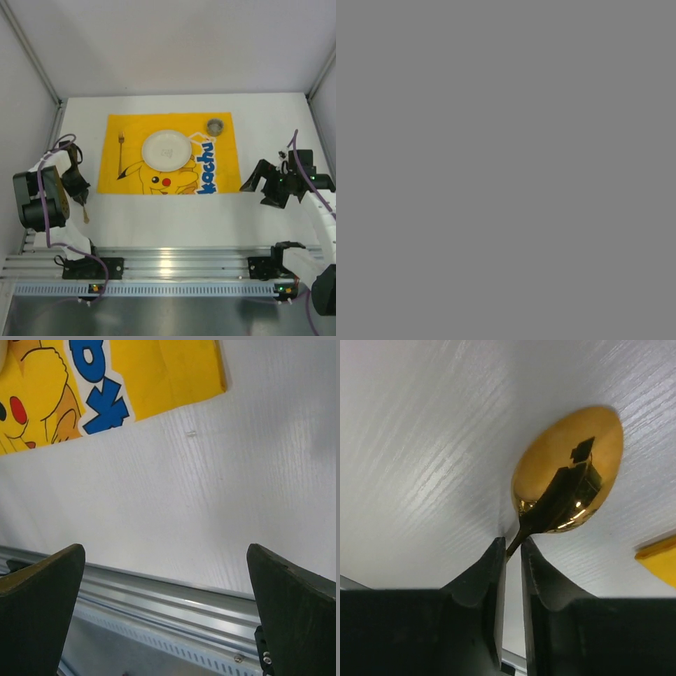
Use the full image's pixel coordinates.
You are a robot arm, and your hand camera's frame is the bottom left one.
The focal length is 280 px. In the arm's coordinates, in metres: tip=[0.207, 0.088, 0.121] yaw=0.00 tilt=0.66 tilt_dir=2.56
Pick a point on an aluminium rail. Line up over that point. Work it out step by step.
Aluminium rail: pixel (158, 595)
Where the gripper would land: (238, 478)
Gap right in the picture: about -0.091 m
Gap up in the picture: about -0.201 m
Picture right, in the arm's axes = (cos(yaw), sin(yaw)) = (cos(0.00), sin(0.00)) = (1.000, 0.000)
Picture up, in the arm's axes = (-sin(yaw), cos(yaw)) = (0.000, 1.000)
Move = gap right * picture right + gap up * picture up = -0.091 * (1.000, 0.000) + (-0.201) * (0.000, 1.000) = (-0.091, -0.201) m
Target = tip + move = (0.207, 0.088) + (-0.091, -0.201) = (0.116, -0.113) m
Distance to move = sqrt((-0.091)^2 + (-0.201)^2) = 0.221 m
Lined up before the move (within 0.02 m)? 0.221 >= 0.02, so no
